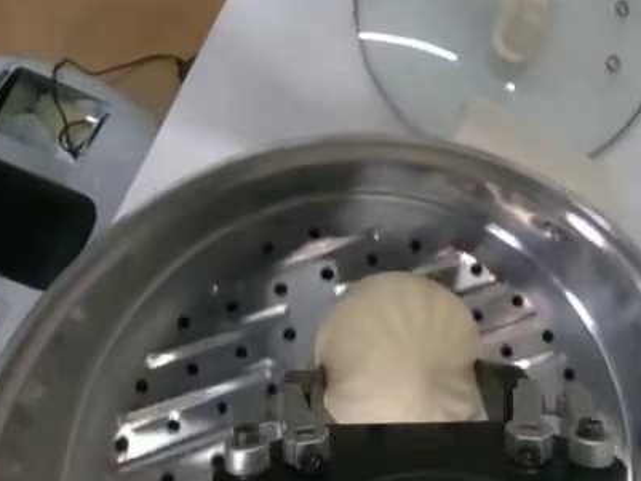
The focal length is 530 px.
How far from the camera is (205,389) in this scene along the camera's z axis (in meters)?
0.270

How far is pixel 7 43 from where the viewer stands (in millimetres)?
1310

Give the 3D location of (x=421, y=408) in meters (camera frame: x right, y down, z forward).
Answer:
(0.043, 0.072, 0.218)

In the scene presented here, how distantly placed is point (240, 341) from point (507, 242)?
0.149 meters

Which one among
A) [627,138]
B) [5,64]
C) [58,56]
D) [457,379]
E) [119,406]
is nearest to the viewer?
[457,379]

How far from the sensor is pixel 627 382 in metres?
0.246

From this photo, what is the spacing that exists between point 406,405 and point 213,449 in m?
0.106

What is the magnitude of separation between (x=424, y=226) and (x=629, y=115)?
0.294 m

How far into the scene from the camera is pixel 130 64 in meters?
1.298

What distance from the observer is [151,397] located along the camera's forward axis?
10.58 inches

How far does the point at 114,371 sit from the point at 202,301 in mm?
51

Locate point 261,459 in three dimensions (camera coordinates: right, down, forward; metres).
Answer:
(-0.016, 0.062, 0.149)

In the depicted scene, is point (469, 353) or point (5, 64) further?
point (5, 64)

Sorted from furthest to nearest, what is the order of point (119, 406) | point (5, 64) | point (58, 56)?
point (58, 56) > point (5, 64) > point (119, 406)

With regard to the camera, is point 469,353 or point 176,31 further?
point 176,31

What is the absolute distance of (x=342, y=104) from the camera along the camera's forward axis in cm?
44.3

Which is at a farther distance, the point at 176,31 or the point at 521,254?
the point at 176,31

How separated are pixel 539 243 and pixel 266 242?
0.462 feet

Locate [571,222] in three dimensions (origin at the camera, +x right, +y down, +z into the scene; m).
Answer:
(0.110, -0.008, 0.219)

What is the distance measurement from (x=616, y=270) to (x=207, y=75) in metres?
0.349

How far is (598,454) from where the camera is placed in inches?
5.51

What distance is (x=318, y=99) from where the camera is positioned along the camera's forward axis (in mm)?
444

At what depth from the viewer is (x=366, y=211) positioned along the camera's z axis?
284 millimetres
